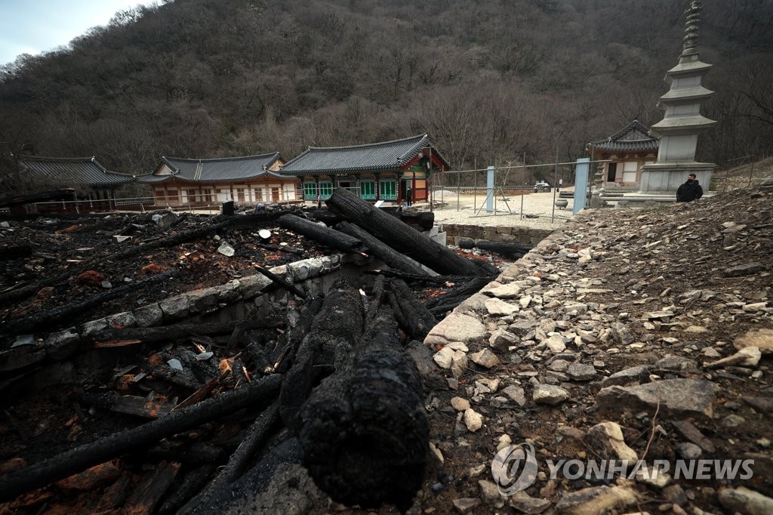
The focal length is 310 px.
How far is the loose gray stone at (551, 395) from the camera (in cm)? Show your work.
Edge pixels: (532, 393), (570, 397)
Real size ≈ 20.0 cm
Apparent size = √((570 - 532)² + (397 - 393)²) = 38 px
Distance = focal length × real size / apparent size = 310 × 20.0 / 38 = 163.2 cm
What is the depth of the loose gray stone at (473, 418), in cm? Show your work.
Edge pixels: (472, 408), (472, 432)
Real size ≈ 12.3 cm
Apparent size = 432 - 408 = 24 px
Distance = focal length × real size / apparent size = 310 × 12.3 / 24 = 158.9 cm
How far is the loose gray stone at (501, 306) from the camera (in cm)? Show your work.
Edge pixels: (484, 305), (519, 309)
Real size ≈ 32.0 cm
Apparent size = √((519 - 484)² + (309 - 305)²) = 35 px
Distance = focal length × real size / apparent size = 310 × 32.0 / 35 = 283.4 cm
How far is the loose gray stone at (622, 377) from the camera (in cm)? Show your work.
Edge pixels: (601, 382), (649, 370)
Real size ≈ 26.1 cm
Apparent size = √((649 - 601)² + (382 - 370)²) = 49 px
Distance = focal length × real size / apparent size = 310 × 26.1 / 49 = 165.1 cm
